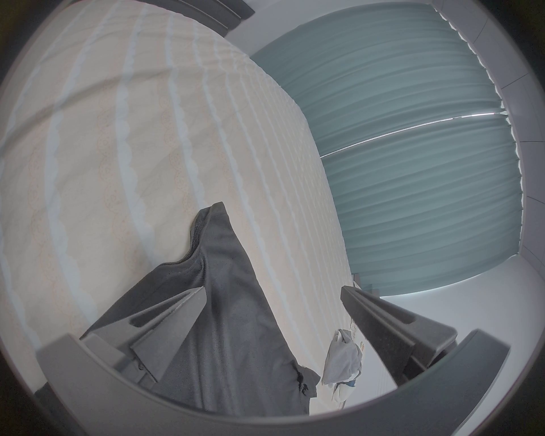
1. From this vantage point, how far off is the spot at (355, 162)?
120.9 cm
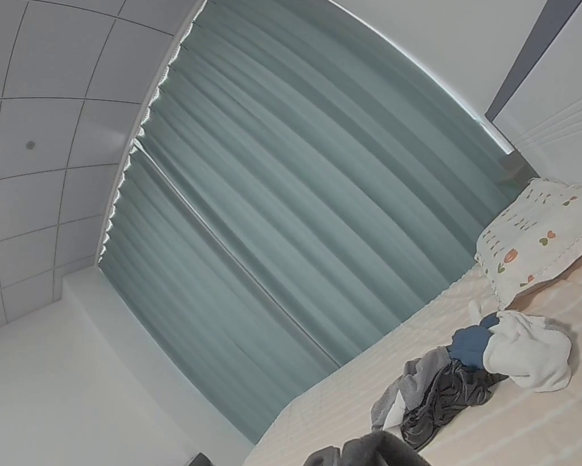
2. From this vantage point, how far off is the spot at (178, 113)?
227.9 cm
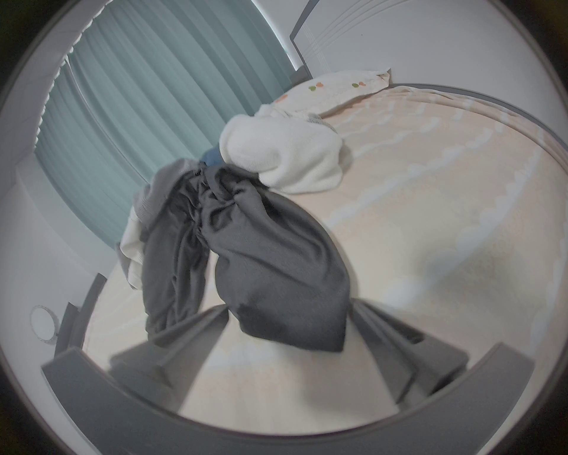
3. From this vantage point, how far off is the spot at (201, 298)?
14.7 cm
